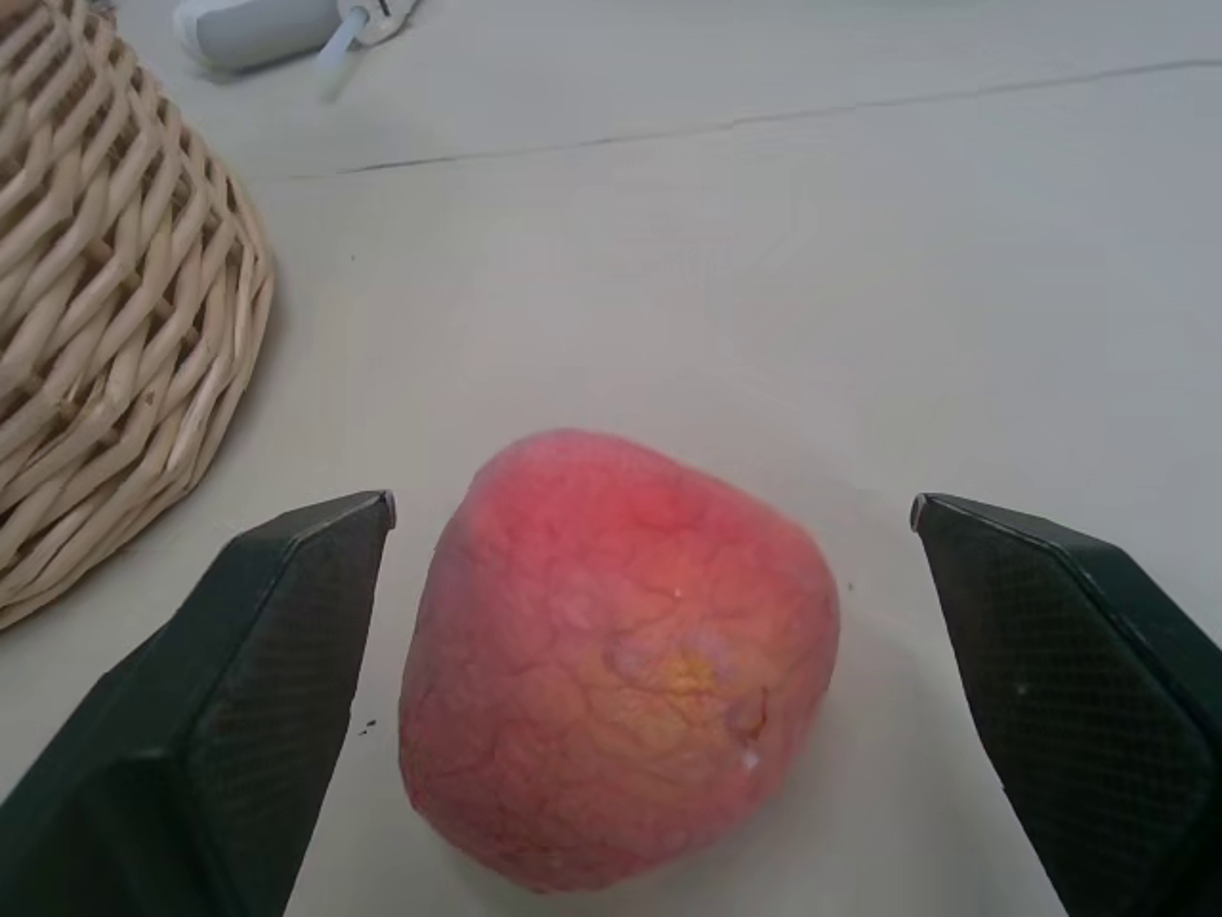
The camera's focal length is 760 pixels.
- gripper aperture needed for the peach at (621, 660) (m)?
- Approximately 0.051 m
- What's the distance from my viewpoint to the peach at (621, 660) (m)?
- Approximately 0.082 m
